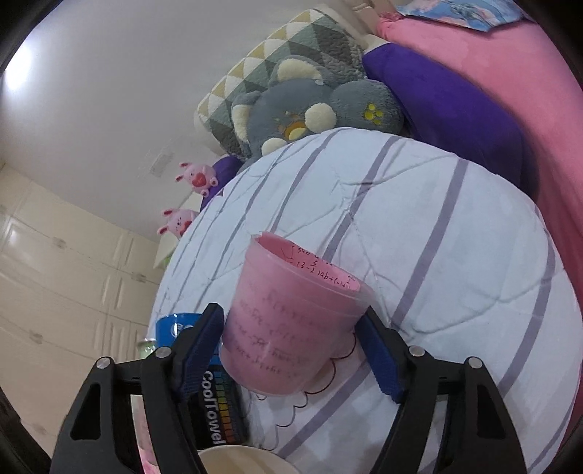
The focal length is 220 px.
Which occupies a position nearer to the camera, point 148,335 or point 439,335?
point 439,335

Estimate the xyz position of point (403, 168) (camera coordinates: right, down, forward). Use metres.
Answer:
(0.075, -0.053, 0.125)

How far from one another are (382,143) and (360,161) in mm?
24

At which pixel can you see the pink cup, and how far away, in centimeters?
(288,325), 8.3 centimeters

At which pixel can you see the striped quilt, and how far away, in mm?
(456, 255), 86 mm

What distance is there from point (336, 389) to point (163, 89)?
1.19 meters

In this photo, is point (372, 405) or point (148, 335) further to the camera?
point (148, 335)

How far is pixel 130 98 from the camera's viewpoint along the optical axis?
70.9cm

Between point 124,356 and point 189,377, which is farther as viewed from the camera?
point 124,356

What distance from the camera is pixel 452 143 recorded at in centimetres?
26.1

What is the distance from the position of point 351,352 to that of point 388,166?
11.8cm

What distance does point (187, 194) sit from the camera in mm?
1378

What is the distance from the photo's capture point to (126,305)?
1.45 meters

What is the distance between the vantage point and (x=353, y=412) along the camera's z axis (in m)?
0.09

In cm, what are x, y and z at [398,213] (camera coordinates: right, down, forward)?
(6.4, -2.1, 11.7)

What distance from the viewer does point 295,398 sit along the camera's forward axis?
4.59 inches

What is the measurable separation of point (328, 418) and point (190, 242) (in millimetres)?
307

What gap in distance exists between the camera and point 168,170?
1.18 m

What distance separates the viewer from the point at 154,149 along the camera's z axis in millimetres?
1021
